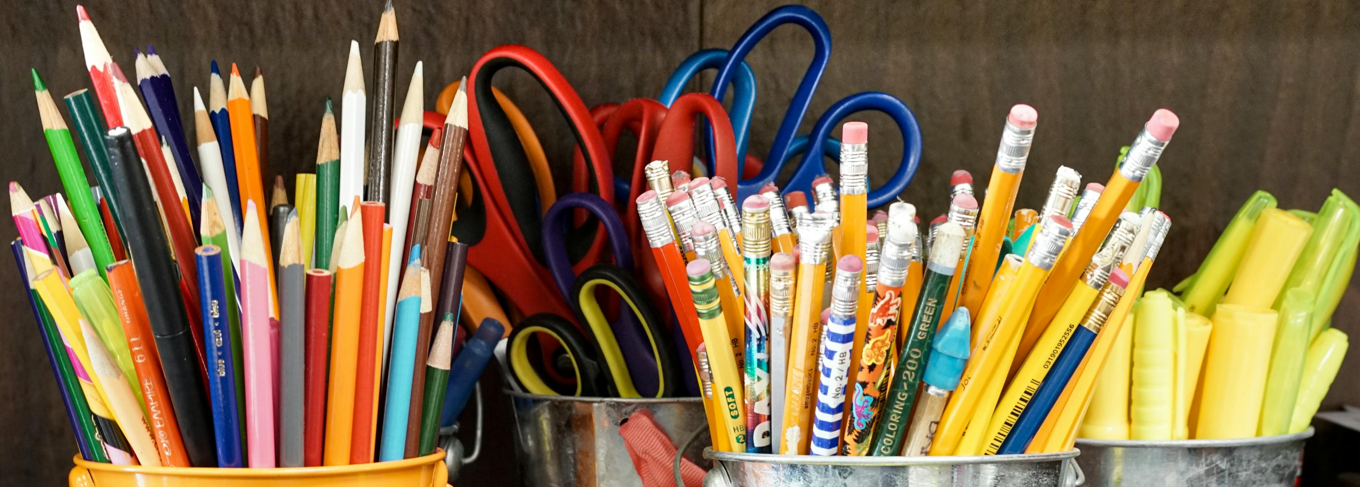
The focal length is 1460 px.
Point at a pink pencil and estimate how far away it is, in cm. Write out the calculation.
Position in the image: (256, 343)
Opposite edges: (250, 202), (261, 465)
Span in pixels = sqrt((261 - 250)^2 + (465 - 202)^2) = 263 px
Physical span: about 6.1 cm
Distance from the camera = focal length * physical span / span in pixels = 1460 * 6.1 / 263 = 33.9 cm
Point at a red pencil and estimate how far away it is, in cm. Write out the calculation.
Position in the image: (369, 337)
Opposite edges: (361, 463), (374, 202)
Span in pixels = sqrt((374 - 361)^2 + (463 - 202)^2) = 261 px
Physical span: about 6.4 cm
Distance from the camera = focal length * physical span / span in pixels = 1460 * 6.4 / 261 = 35.8 cm
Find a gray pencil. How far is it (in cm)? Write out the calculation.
Position in the image: (290, 346)
Opposite edges: (290, 465), (295, 210)
Span in pixels = sqrt((295 - 290)^2 + (465 - 210)^2) = 255 px
Physical span: about 6.0 cm
Distance from the camera = focal length * physical span / span in pixels = 1460 * 6.0 / 255 = 34.4 cm
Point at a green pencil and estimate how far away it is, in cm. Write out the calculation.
Position in the image: (918, 342)
Opposite edges: (883, 456), (953, 222)
Span in pixels = sqrt((953 - 883)^2 + (456 - 222)^2) = 244 px
Physical span: about 6.2 cm
Distance from the camera = focal length * physical span / span in pixels = 1460 * 6.2 / 244 = 37.1 cm
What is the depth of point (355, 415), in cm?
35.5
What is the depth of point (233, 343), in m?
0.346
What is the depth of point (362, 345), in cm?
35.3
